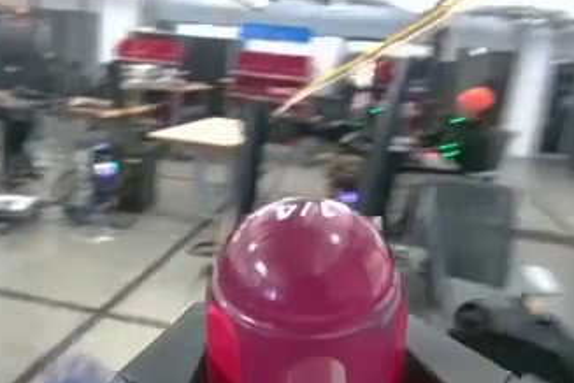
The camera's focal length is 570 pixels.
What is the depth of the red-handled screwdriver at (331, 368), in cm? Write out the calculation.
Real size ≈ 2.8 cm
Edge pixels: (209, 368), (402, 368)
Size in pixels = 402 - 209 = 193 px
Distance = focal length × real size / size in pixels = 570 × 2.8 / 193 = 8.3 cm
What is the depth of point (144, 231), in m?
4.584
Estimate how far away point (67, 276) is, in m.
3.602
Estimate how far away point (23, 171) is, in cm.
492.8
